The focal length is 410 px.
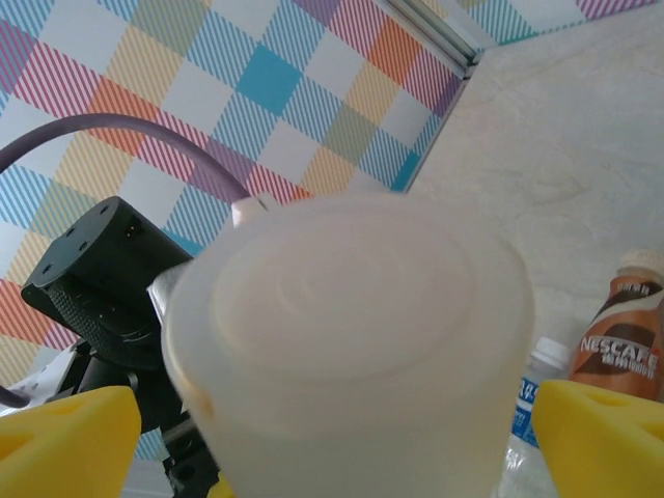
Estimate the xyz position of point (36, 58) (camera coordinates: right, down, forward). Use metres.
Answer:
(-0.408, -0.270, 0.568)

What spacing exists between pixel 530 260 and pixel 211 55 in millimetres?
558

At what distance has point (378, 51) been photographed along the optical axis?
0.740 metres

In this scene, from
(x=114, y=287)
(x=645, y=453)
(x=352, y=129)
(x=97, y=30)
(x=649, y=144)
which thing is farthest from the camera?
(x=352, y=129)

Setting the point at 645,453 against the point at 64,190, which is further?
the point at 64,190

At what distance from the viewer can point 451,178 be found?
25.48 inches

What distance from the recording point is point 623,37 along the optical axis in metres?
0.486

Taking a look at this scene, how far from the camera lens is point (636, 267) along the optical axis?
33.8 centimetres

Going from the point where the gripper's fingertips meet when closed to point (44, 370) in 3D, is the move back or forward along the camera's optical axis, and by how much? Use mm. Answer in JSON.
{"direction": "forward", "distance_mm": 199}

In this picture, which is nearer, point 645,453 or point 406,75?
point 645,453

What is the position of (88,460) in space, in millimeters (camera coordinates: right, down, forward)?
(-45, 40, 76)

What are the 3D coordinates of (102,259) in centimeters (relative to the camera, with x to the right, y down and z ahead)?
(-10.1, 0.4, 18.1)

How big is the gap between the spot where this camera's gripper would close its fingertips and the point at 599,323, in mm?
320

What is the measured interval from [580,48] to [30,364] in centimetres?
95.2

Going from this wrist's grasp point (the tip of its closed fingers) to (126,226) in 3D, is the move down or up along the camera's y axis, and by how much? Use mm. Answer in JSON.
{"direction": "up", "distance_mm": 46}

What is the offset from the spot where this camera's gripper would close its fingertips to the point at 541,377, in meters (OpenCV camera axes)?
(0.185, 0.075, 0.260)

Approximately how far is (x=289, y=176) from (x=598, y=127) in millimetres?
469

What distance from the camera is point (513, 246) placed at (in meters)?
0.491

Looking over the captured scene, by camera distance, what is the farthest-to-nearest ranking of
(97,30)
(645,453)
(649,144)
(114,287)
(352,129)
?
1. (352,129)
2. (97,30)
3. (649,144)
4. (114,287)
5. (645,453)

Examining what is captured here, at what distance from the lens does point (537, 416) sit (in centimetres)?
9.1

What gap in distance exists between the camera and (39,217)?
0.618 meters

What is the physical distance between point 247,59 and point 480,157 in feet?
1.326

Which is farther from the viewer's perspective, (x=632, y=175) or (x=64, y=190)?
(x=64, y=190)

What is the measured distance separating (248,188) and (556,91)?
1.608 feet

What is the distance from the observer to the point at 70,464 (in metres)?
0.071

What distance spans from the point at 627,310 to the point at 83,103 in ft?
2.342

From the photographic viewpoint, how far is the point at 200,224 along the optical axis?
706mm
